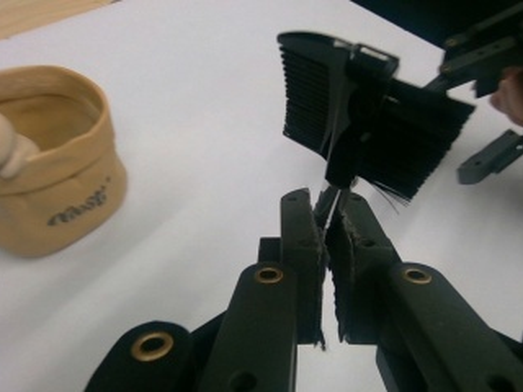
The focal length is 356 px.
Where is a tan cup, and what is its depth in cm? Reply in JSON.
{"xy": [41, 164], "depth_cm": 16.2}
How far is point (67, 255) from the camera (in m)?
0.21
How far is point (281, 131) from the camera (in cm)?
32.3
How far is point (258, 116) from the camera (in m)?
0.33
